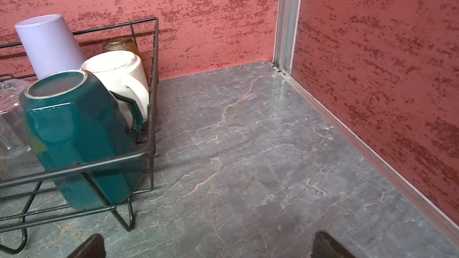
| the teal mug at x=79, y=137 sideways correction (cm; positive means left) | 9.6 |
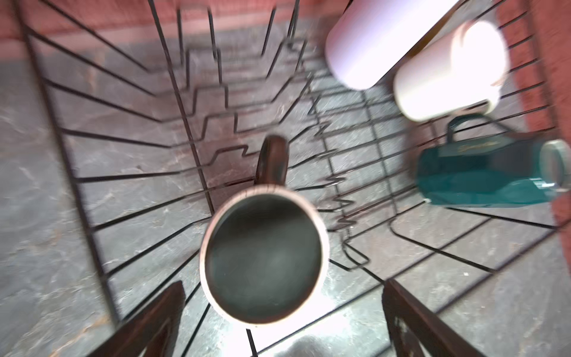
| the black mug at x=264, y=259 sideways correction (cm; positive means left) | 1.1 |
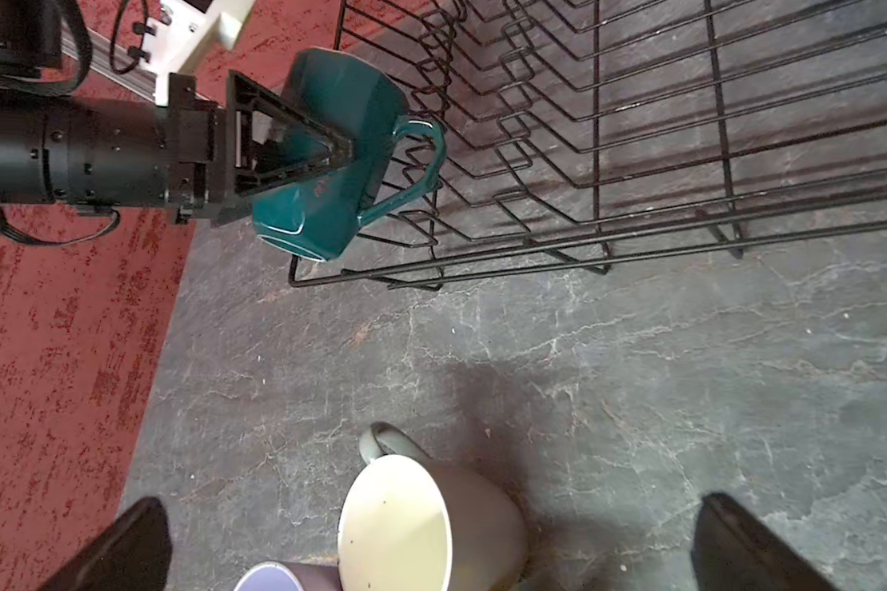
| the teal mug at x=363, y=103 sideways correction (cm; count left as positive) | 3.3 |
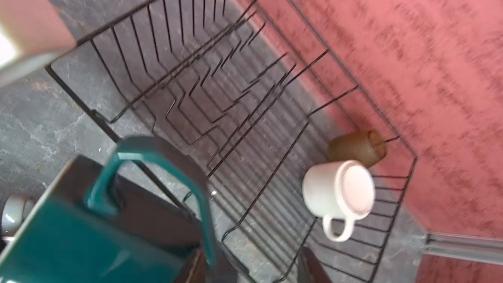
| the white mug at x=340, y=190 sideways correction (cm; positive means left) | -14.1 |
